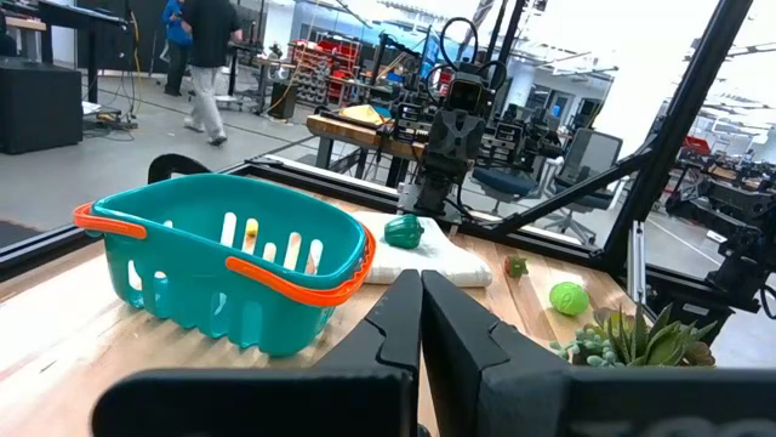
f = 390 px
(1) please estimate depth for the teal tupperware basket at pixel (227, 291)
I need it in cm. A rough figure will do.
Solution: The camera is 30 centimetres from the teal tupperware basket at pixel (227, 291).
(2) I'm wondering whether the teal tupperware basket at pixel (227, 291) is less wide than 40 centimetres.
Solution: yes
